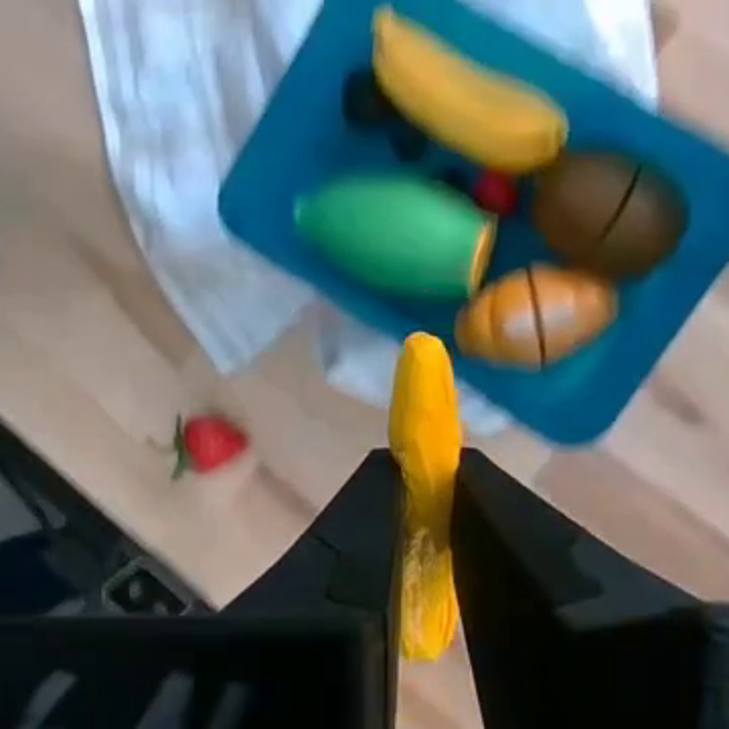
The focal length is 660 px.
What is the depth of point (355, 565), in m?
0.067
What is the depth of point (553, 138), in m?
0.273
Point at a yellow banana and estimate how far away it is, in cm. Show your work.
Location: (474, 108)
Edge pixels: (373, 52), (556, 153)
Span in pixels = √((556 - 373)² + (153 - 52)²) = 209 px
True span ≈ 9.2 cm
Distance from the camera = focal length × true span / span in pixels = 660 × 9.2 / 209 = 29.1 cm
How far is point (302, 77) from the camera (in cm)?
27.7
